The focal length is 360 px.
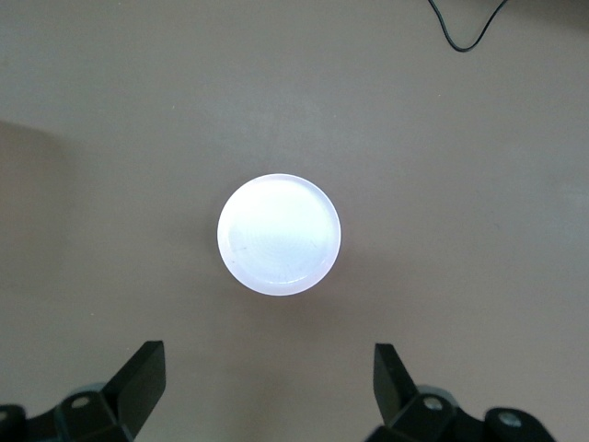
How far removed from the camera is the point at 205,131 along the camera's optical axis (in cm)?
53.3

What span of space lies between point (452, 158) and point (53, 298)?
662mm

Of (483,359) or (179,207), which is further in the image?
(483,359)

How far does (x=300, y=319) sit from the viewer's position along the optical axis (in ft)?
1.872

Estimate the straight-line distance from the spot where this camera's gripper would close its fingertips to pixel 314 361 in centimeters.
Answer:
45.0

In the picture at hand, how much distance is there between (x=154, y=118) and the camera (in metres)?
0.529

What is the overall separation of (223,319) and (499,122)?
1.725ft

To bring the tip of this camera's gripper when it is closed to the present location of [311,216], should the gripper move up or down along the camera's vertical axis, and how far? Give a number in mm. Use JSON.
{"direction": "up", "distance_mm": 68}

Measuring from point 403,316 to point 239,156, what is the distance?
1.187ft

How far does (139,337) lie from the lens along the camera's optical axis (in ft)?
1.872

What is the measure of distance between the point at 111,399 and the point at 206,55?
1.677 ft

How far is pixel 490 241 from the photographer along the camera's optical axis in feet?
1.836

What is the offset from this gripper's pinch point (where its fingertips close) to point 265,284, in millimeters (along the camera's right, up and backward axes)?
(-38, -36, -390)

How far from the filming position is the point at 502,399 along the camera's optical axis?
59.2 cm

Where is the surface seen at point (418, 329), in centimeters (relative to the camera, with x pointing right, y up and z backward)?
(19.7, -17.3, -57.5)

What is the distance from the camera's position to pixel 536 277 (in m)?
0.568

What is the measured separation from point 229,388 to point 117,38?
566 millimetres

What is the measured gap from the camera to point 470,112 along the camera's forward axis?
1.754 ft

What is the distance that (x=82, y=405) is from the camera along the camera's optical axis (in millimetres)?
104

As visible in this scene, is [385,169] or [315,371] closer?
[385,169]

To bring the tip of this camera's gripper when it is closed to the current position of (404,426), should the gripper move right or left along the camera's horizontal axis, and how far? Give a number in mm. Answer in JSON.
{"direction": "right", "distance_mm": 40}

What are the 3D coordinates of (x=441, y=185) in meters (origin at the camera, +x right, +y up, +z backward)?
(0.223, 0.057, -0.548)

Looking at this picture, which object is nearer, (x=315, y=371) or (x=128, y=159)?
(x=128, y=159)

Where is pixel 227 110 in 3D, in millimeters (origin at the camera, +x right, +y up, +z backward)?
(-103, 168, -530)

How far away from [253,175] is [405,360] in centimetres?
38.7
